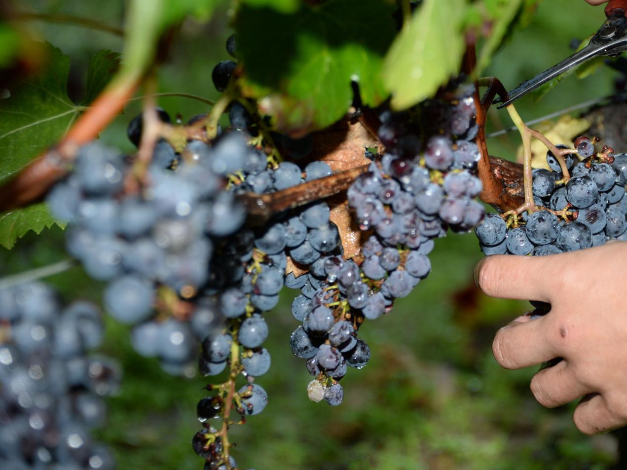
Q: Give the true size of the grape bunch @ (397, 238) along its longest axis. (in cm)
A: 16.6 cm
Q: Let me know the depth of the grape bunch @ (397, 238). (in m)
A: 0.401 m
